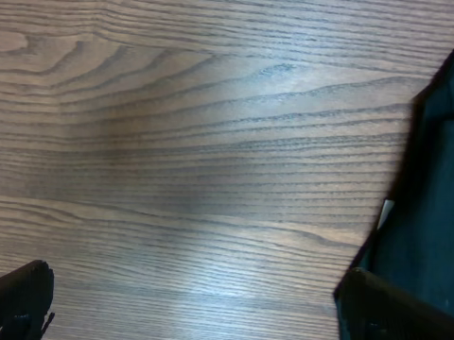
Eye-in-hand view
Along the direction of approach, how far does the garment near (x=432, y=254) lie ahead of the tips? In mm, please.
approx. 112mm
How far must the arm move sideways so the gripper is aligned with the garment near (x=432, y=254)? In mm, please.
180mm to the right
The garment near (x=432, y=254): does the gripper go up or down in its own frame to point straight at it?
down
